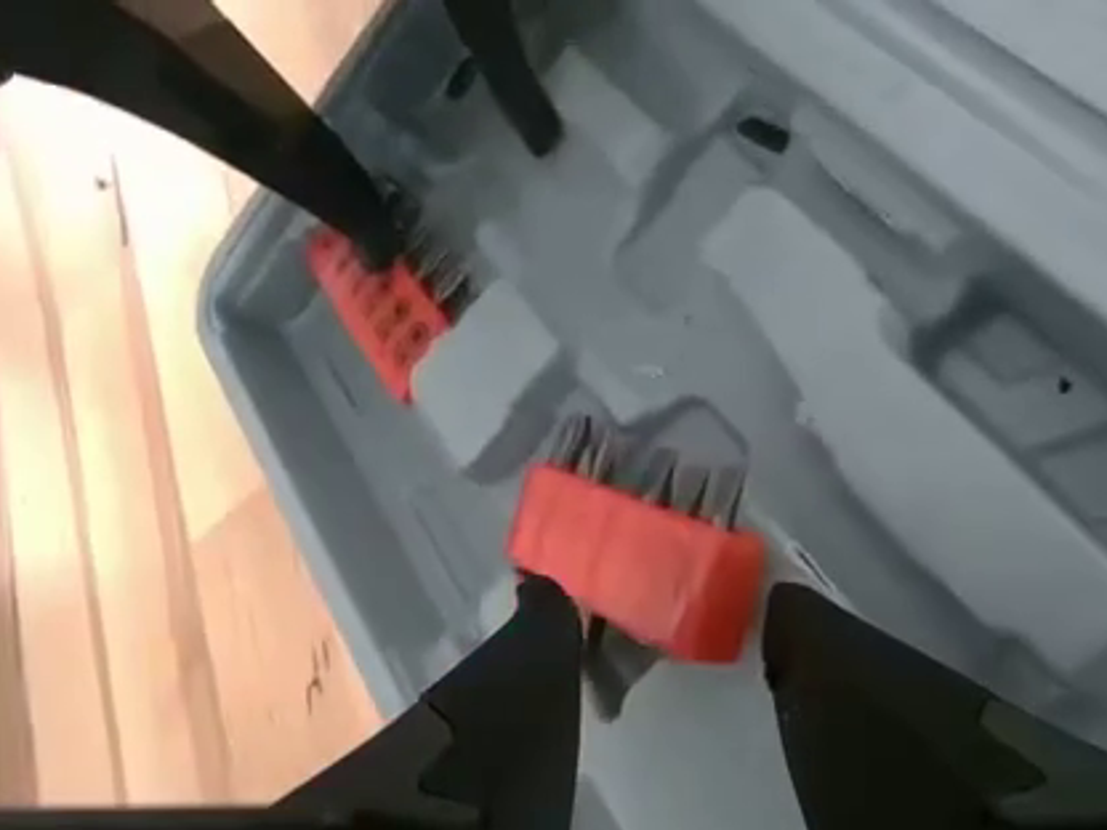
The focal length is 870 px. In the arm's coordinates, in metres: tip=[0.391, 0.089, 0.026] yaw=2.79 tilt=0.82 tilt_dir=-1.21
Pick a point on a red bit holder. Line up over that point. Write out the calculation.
Red bit holder: at (637, 557)
Spot straight below the gripper: (738, 634)
Offset right in the image ≈ -0.014 m
Offset up in the image ≈ 0.012 m
Image right, in the arm's axes = (cos(yaw), sin(yaw)) = (cos(2.79), sin(2.79)) = (-0.939, 0.344)
Image up, in the arm's axes = (-sin(yaw), cos(yaw)) = (-0.344, -0.939)
Move = offset right * image right + offset up * image up = -0.014 * (-0.939, 0.344) + 0.012 * (-0.344, -0.939) = (0.009, -0.016) m
Goal = tip + move = (0.391, 0.089) + (0.009, -0.016) = (0.400, 0.073) m
Distance to move = sqrt(0.009^2 + (-0.016)^2) = 0.018 m
Lined up before the move (within 0.02 m)? 0.018 < 0.02, so yes
